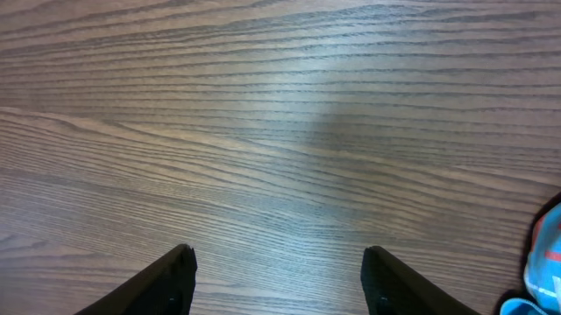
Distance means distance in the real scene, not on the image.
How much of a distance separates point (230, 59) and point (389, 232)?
21.3cm

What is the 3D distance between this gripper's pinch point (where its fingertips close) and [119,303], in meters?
0.050

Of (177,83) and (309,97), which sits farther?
(177,83)

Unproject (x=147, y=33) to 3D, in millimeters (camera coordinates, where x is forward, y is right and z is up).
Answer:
(259, -120, 113)

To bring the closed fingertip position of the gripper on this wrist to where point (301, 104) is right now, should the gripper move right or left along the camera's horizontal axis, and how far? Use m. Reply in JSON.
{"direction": "right", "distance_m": 0.020}

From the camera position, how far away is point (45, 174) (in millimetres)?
324

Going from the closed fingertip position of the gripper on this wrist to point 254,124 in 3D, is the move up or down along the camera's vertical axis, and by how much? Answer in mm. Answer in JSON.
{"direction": "up", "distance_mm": 64}

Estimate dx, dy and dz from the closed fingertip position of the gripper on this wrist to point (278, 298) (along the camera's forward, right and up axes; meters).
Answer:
(0.209, 0.001, -0.118)

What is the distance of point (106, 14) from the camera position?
0.263 meters

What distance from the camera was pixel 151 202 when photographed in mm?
305

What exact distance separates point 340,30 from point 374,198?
14.7cm

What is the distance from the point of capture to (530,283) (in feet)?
0.763

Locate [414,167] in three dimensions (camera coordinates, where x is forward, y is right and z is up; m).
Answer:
(0.243, 0.117, -0.010)

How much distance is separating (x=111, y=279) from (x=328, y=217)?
278 mm

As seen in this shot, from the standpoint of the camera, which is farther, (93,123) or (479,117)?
(93,123)

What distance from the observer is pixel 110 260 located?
33.7 centimetres

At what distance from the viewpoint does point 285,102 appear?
250 mm

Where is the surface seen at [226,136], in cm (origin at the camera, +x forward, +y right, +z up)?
(26.9, -4.8, 1.9)

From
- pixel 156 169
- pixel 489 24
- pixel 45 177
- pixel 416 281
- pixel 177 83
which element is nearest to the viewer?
pixel 416 281

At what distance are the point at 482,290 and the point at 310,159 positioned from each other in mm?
197

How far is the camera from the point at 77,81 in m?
0.286

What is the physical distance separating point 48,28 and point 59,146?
0.397ft

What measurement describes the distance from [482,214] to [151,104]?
0.317m

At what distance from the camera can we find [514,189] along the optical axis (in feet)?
0.758

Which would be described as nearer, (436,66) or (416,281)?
(416,281)

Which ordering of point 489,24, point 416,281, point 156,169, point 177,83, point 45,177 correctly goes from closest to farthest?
point 416,281 → point 489,24 → point 177,83 → point 156,169 → point 45,177

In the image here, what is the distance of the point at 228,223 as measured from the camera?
0.292 metres
